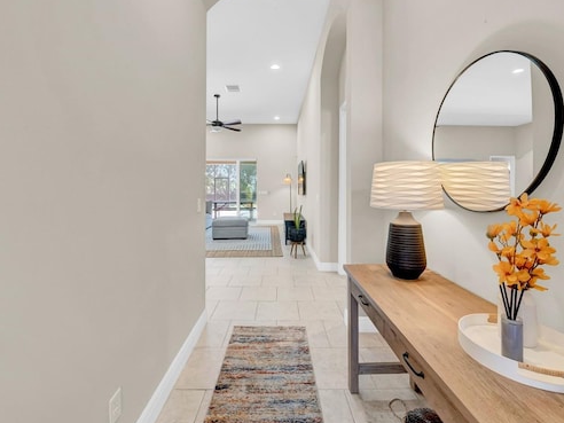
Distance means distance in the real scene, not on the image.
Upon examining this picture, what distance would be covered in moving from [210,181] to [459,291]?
1070 centimetres

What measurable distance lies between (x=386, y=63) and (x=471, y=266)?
1.85 m

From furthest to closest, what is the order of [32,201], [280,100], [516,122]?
[280,100] > [516,122] > [32,201]

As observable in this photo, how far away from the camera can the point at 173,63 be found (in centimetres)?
204

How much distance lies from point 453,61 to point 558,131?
889mm

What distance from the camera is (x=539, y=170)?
1169 millimetres

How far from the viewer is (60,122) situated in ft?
3.21

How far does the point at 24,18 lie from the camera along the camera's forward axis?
84cm

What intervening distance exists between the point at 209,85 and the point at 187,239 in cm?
534

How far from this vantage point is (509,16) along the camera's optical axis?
1.34 metres

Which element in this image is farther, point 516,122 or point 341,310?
point 341,310

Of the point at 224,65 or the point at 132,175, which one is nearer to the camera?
the point at 132,175

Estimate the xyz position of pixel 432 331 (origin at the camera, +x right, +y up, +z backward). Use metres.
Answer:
(0.53, -0.42, -1.13)

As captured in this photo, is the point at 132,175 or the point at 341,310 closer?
the point at 132,175

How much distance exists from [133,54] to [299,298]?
9.58 feet

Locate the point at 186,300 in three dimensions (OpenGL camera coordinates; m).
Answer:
(-0.69, -0.65, -2.32)

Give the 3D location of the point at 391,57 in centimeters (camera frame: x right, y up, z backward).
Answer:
(88, 123, -260)

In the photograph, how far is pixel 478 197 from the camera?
5.03 feet

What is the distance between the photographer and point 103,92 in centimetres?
123

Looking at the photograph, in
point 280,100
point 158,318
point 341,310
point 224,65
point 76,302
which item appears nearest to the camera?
point 76,302

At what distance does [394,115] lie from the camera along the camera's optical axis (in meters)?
2.55

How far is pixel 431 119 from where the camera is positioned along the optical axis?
6.64 ft

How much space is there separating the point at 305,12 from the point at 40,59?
12.5 ft
